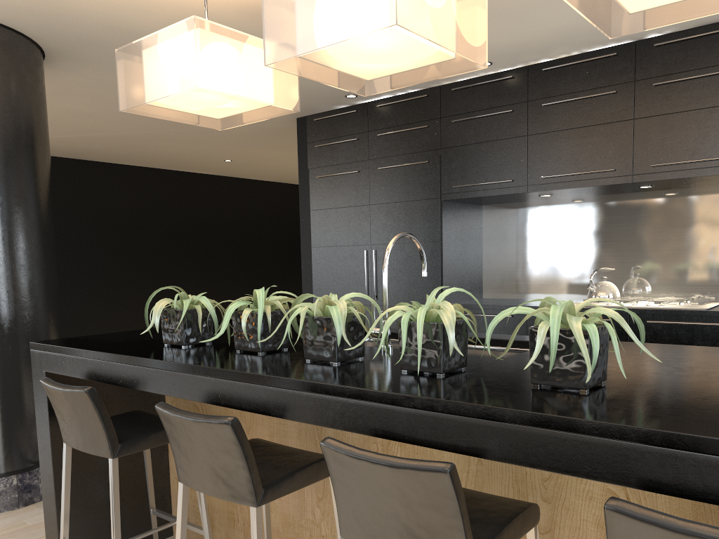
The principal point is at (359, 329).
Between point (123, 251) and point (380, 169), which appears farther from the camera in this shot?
point (123, 251)

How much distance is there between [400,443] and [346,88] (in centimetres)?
137

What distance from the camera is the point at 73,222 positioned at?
769 centimetres

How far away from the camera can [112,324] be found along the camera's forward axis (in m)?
8.16

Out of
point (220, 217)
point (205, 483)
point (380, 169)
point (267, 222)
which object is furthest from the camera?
point (267, 222)

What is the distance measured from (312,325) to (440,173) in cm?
327

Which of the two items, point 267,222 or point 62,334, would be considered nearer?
point 62,334

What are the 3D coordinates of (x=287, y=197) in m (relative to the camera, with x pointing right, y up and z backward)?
(-1.22, 2.23, -10.53)

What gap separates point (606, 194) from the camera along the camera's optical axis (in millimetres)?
4757

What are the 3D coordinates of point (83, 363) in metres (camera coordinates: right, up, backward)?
(-1.08, -0.13, -2.43)

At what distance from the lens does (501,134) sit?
4529 mm

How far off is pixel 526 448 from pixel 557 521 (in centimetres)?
72

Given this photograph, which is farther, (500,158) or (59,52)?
(500,158)

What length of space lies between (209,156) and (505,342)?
20.7ft

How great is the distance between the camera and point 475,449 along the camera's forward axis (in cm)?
137

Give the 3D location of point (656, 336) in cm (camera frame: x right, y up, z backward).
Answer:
(192, -5, -401)

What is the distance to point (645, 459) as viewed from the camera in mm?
1143

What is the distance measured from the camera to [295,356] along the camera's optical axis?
2100 millimetres

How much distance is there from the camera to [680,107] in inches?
149

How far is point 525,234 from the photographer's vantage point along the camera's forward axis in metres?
5.21

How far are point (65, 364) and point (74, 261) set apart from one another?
579cm

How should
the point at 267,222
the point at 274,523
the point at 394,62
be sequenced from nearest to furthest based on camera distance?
the point at 394,62 → the point at 274,523 → the point at 267,222

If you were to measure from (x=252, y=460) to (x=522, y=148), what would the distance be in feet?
11.4
